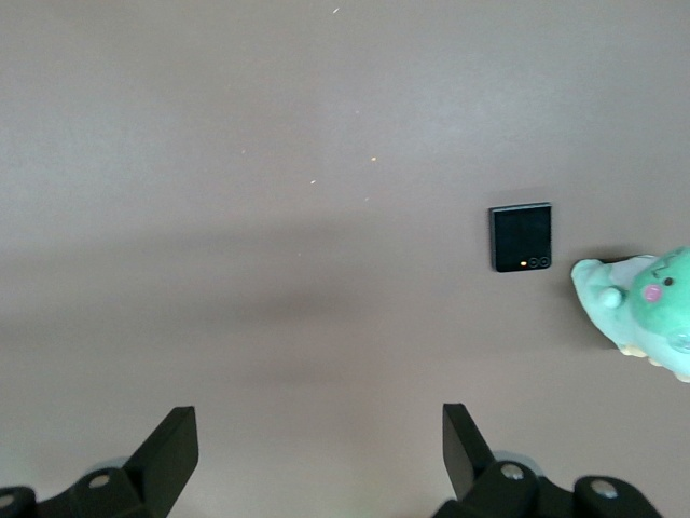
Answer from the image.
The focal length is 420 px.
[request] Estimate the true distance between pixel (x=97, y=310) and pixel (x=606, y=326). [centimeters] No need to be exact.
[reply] 68
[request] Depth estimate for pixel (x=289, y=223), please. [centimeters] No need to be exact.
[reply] 55
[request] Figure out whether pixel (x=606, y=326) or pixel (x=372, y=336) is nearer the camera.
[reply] pixel (x=606, y=326)
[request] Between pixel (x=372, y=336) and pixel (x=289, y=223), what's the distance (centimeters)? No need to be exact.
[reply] 19
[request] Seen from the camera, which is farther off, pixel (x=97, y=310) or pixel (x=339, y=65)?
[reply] pixel (x=97, y=310)
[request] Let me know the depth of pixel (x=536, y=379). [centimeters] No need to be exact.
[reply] 57
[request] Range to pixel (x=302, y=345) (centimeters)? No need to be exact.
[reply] 59
